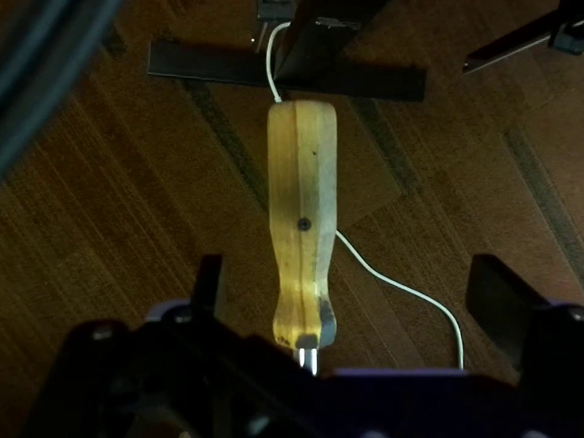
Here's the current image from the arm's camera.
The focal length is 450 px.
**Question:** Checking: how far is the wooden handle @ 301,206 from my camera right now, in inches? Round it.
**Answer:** 9

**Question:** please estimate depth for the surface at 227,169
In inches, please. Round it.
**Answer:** 42

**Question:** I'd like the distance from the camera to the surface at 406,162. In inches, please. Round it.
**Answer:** 45

